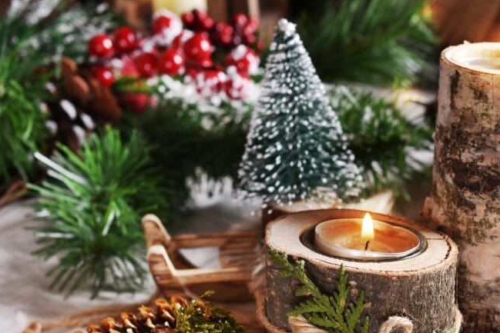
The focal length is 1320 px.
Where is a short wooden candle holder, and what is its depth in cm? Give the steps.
Position in the image: (386, 301)
Edges: (267, 276), (458, 328)
Apparent size = sqrt((458 - 267)^2 + (328 - 276)^2) = 198 px
Actual size ≈ 7.0 cm
Distance = focal length * actual size / apparent size = 1320 * 7.0 / 198 = 46.7 cm
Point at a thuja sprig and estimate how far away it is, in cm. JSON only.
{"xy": [342, 310], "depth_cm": 45.6}
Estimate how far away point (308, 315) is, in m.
0.462
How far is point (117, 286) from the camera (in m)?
0.614
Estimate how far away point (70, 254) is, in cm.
59.9
